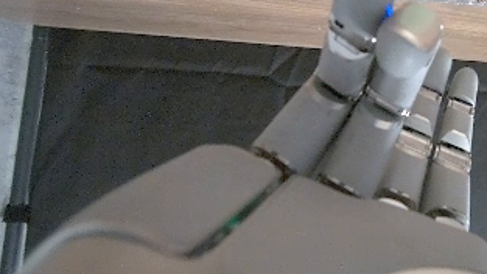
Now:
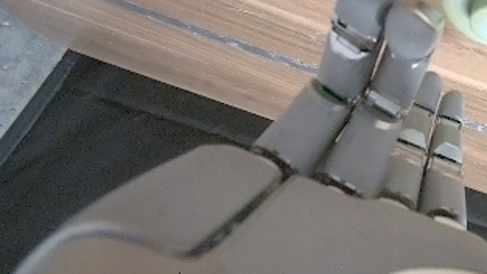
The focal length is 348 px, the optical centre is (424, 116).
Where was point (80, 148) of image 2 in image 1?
[96, 118]
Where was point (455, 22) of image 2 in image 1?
out of view
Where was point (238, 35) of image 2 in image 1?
out of view
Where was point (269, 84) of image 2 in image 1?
[256, 10]
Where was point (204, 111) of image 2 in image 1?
[197, 53]
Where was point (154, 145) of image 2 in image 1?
[164, 97]
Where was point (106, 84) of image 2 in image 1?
[90, 51]
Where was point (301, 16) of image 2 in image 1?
out of view
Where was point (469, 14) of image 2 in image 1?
out of view
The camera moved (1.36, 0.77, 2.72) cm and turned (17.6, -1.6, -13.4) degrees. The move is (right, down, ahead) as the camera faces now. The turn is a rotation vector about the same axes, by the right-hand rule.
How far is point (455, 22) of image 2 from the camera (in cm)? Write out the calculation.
Same point in image 1: out of view, so can't triangulate
Depth ≈ 18.1 cm
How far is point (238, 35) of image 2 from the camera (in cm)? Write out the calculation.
Same point in image 1: out of view, so can't triangulate
Depth ≈ 31.8 cm
